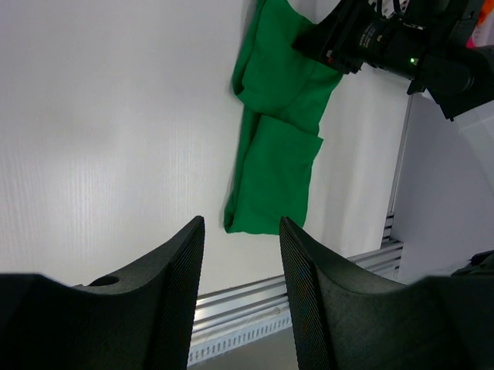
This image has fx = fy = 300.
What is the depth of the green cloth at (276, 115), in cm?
47.6
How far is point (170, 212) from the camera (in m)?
0.450
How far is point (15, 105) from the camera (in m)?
0.325
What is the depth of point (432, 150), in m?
0.762
